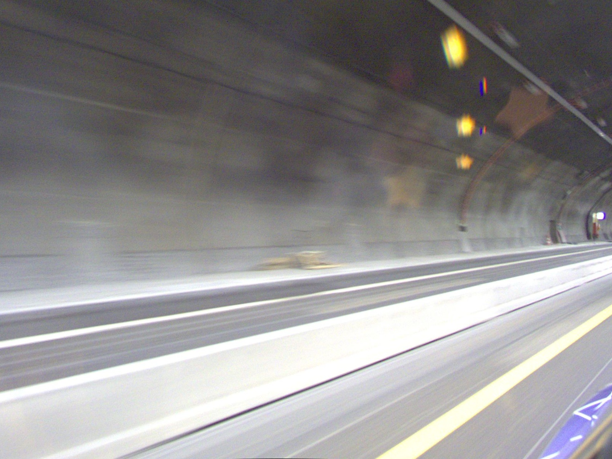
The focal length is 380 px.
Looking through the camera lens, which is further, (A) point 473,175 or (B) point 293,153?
(A) point 473,175

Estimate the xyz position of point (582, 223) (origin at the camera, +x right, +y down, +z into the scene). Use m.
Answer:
(28.63, -0.65, 41.49)

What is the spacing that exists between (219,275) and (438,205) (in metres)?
13.9

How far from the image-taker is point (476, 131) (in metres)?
18.5

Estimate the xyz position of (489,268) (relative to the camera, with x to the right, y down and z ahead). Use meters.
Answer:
(6.63, 1.35, 14.25)

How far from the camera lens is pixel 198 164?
10.5 meters

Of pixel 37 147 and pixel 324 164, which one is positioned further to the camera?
pixel 324 164

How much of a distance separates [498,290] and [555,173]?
91.1 feet

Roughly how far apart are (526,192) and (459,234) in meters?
9.85

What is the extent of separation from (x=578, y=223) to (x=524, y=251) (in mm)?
22432

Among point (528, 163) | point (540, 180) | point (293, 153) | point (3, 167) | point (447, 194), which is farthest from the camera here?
point (540, 180)

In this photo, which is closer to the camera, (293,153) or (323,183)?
(293,153)

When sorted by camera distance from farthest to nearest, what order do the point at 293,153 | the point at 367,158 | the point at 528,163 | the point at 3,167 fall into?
the point at 528,163
the point at 367,158
the point at 293,153
the point at 3,167

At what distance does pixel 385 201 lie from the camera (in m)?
17.0

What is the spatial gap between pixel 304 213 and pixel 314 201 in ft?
2.21

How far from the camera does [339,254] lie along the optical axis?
14.8 m

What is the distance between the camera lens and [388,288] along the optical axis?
30.5 feet

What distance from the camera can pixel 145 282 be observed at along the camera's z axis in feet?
29.3

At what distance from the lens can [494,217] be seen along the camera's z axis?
25596 mm

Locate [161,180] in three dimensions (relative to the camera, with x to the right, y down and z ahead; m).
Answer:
(-3.86, -1.26, 9.89)

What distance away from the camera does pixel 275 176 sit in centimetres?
1248

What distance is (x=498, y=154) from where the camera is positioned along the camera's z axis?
71.0 feet

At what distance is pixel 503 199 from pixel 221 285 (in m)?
22.7
